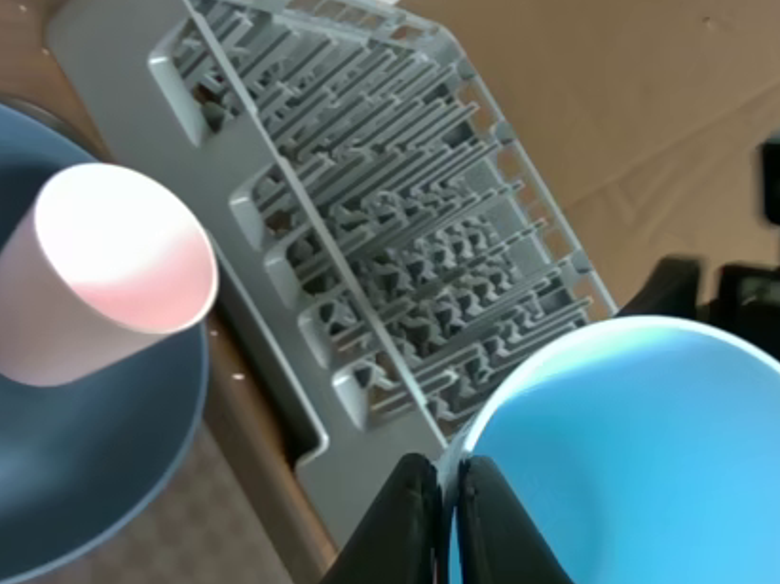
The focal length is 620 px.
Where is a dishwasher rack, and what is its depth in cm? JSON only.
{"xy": [374, 239], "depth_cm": 52.6}
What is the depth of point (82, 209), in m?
0.24
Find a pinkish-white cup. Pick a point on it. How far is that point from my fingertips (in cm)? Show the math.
Where the fingertips would meet: pixel (435, 486), depth ≈ 9.5 cm
Pinkish-white cup: pixel (101, 279), depth ≈ 23.2 cm
Forward = object depth - fingertip depth = 23.2 - 9.5 = 13.7 cm
Right of the fingertips ≈ -12.8 cm
Down from the fingertips ≈ -2.9 cm
Total distance = sqrt(forward^2 + right^2 + down^2) = sqrt(13.7^2 + (-12.8)^2 + (-2.9)^2) = 19.0 cm
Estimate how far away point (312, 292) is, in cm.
35.7
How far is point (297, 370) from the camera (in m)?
0.36
